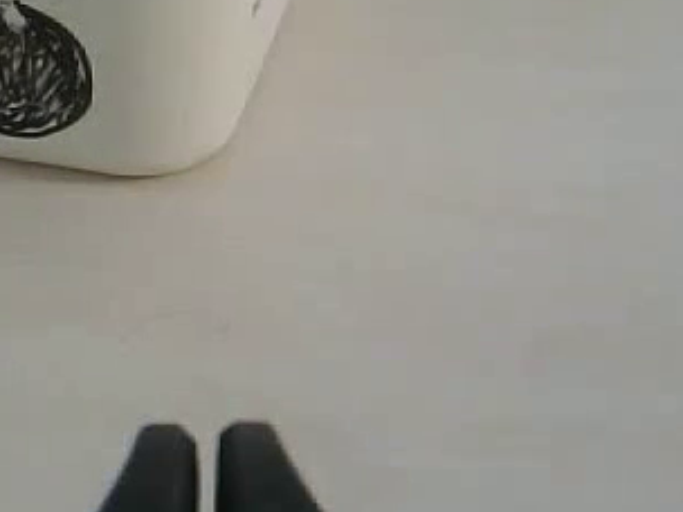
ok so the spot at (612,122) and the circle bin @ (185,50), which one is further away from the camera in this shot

the spot at (612,122)

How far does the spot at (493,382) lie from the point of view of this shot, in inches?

15.3 in

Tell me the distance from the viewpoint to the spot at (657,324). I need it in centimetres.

42.1 cm

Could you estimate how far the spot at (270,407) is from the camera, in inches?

14.5 in

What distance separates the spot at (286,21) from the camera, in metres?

0.594 m

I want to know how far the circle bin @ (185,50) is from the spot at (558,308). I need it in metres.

0.172 m

